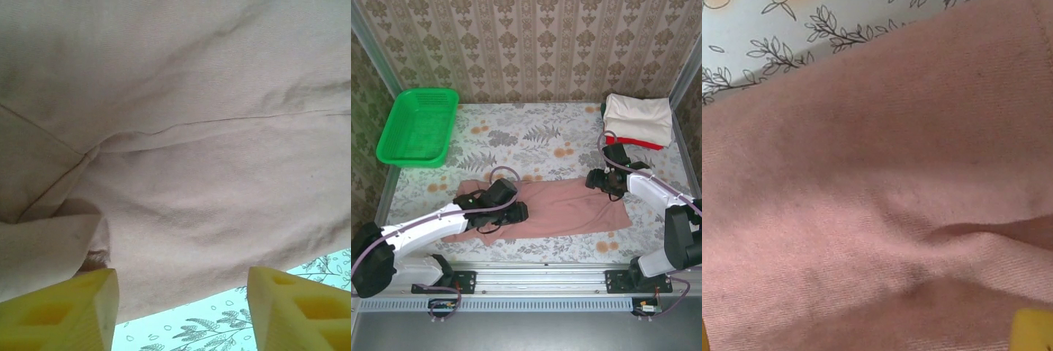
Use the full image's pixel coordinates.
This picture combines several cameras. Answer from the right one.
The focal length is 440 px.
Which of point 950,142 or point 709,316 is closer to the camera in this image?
point 950,142

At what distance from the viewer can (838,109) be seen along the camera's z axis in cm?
13.6

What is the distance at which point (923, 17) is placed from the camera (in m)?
0.131

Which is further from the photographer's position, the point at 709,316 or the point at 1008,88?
the point at 709,316

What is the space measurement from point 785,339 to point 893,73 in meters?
0.094

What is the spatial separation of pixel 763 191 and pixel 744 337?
5.3 centimetres

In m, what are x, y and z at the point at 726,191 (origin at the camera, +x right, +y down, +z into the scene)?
(-0.050, 0.005, 0.142)

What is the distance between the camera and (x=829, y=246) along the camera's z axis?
0.471ft

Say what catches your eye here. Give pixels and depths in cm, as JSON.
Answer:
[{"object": "shirt", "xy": [862, 188], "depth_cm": 13.5}]

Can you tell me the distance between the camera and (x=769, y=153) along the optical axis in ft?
0.459

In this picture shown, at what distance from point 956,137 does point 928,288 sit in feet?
0.153

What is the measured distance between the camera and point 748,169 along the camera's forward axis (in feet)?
0.463

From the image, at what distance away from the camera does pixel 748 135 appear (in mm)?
142

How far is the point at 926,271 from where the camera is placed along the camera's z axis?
0.138m

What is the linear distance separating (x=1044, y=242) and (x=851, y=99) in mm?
72

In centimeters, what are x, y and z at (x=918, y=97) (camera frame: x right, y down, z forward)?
(1.2, -2.3, 13.1)

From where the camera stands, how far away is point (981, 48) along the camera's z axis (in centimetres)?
12.6
